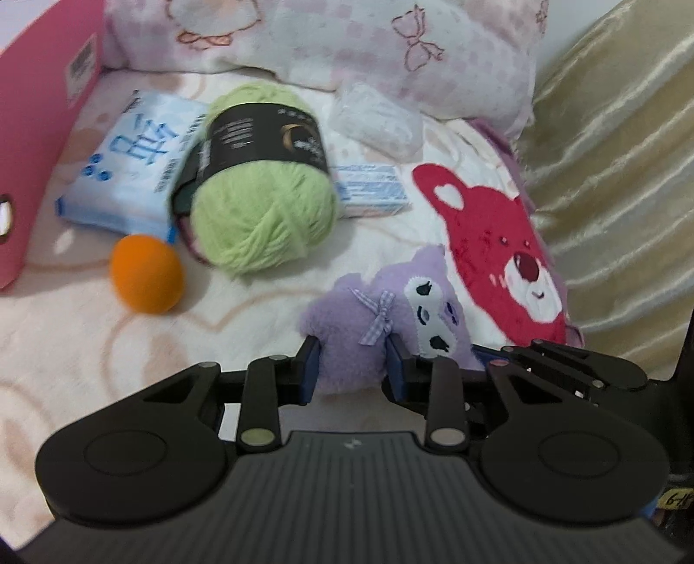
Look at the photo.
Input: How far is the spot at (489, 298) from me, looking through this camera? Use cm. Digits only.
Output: 27.0
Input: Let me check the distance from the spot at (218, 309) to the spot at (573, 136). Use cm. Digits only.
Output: 79.2
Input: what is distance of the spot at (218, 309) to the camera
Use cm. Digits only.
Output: 17.0
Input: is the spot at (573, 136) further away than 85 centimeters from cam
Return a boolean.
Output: false
